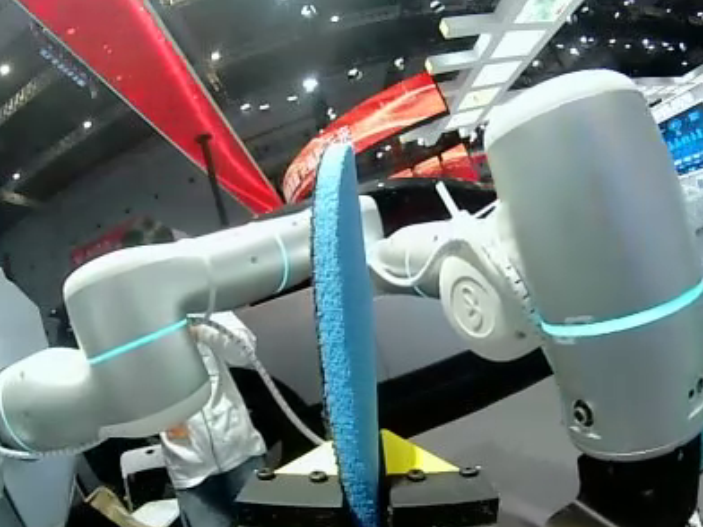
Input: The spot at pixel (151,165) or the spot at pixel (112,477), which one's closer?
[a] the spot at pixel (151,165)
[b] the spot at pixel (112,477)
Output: [b] the spot at pixel (112,477)
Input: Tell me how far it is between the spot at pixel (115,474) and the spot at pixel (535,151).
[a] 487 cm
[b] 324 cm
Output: [b] 324 cm
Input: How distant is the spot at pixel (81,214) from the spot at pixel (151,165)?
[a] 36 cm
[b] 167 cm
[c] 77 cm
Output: [b] 167 cm
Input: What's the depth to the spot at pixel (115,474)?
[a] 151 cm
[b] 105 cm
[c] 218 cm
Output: [c] 218 cm
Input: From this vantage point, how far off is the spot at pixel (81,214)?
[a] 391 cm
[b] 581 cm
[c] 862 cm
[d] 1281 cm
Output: [b] 581 cm
